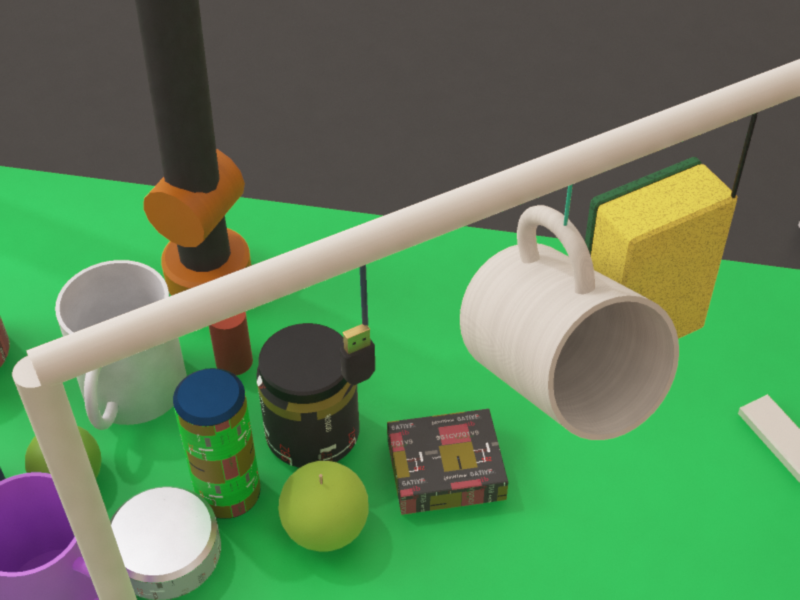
Is the sponge at (664, 238) further away from the camera than the jar at (306, 396)? Answer yes or no.
no
Figure out whether the mug at (132, 377) or the spot at pixel (433, 188) is nearer the camera.
the mug at (132, 377)
From the camera, how far is the spot at pixel (33, 451)?
about 0.971 metres
Is the can at (167, 541) farther from the camera than the spot at pixel (101, 546)? Answer yes or no.
yes
Tell me whether the spot at pixel (37, 154) is closer to the camera than the spot at pixel (182, 15). Answer yes or no.
no
Please report how much more distance separates the camera from the spot at pixel (715, 144) than from the spot at pixel (353, 390).
about 1.668 metres
